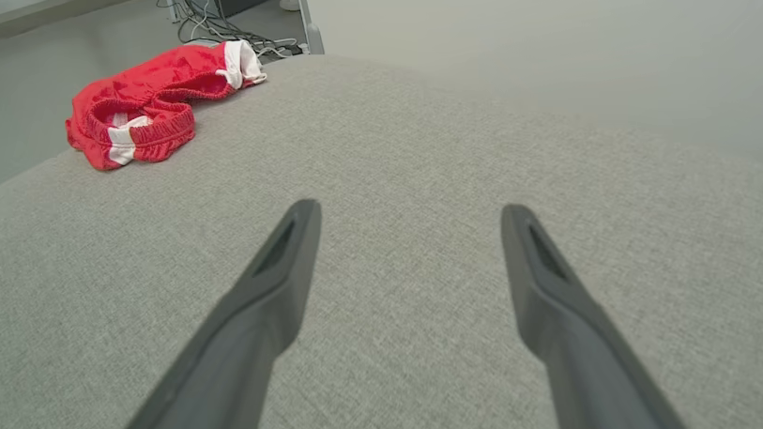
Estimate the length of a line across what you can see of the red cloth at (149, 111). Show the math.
True span ≈ 20.0 cm
Edge pixels: (71, 145), (260, 65)
Span in pixels = √((260 − 71)² + (145 − 65)²) = 205 px
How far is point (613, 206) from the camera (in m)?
0.275
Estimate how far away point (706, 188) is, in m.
0.289
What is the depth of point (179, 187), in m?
0.342
